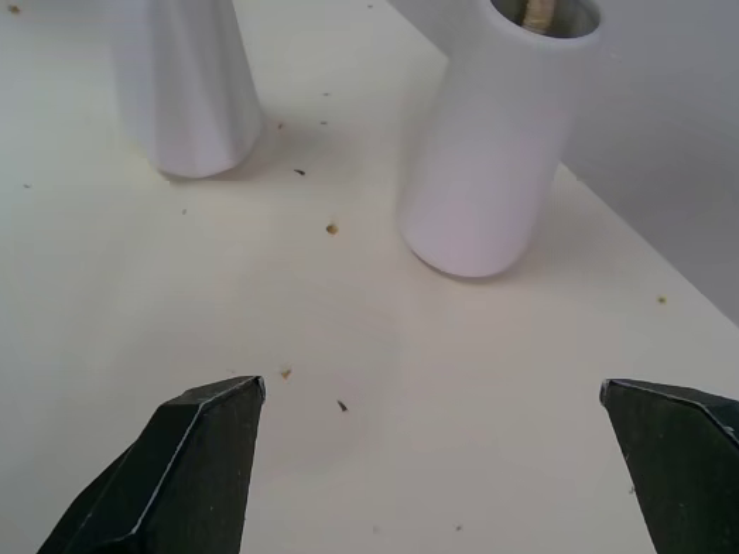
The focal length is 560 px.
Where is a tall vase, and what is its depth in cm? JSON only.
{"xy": [498, 130], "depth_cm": 24.1}
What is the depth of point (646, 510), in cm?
8.9
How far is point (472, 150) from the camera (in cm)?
25.2
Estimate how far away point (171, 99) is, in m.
0.286
